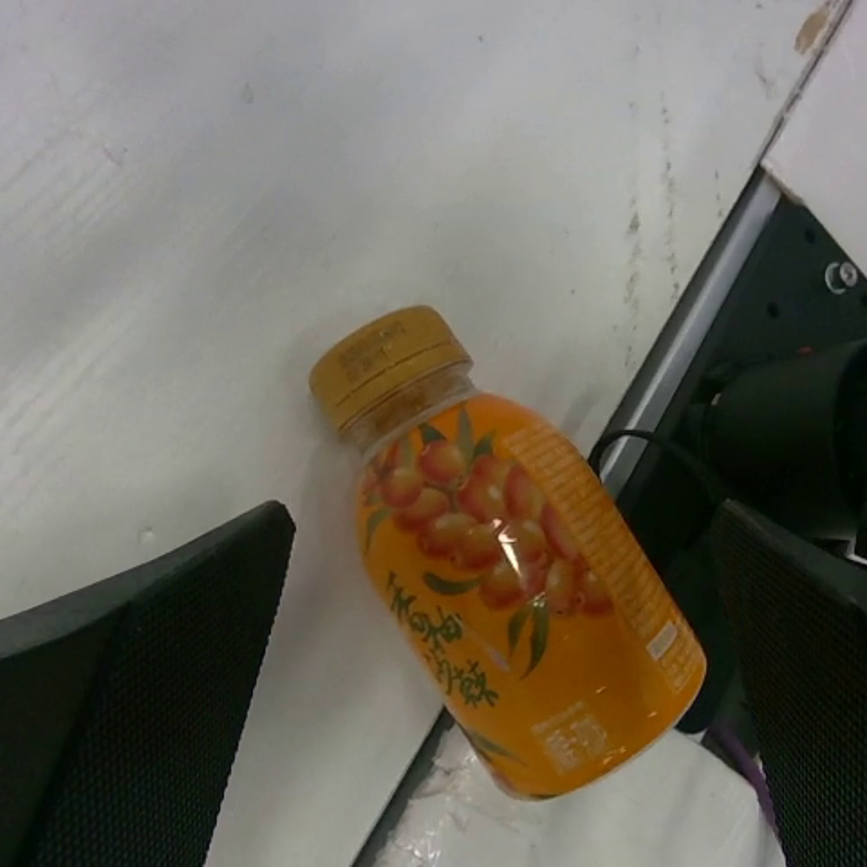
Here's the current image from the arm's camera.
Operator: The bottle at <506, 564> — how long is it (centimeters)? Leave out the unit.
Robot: 11.6
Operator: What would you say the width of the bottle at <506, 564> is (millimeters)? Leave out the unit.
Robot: 57
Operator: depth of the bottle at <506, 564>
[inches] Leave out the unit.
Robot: 6.0
